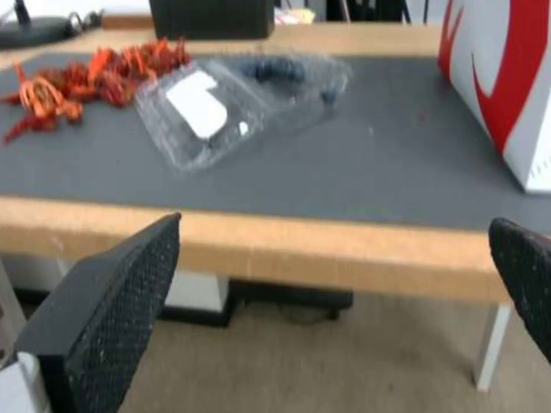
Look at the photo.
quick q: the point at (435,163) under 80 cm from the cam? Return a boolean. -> true
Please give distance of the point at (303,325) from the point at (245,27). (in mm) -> approx. 795 mm
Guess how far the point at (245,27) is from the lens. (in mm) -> approx. 723 mm
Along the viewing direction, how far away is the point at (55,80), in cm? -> approx. 50.3 cm
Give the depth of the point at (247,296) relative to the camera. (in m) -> approx. 1.339 m
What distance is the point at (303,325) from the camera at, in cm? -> approx. 126.4 cm
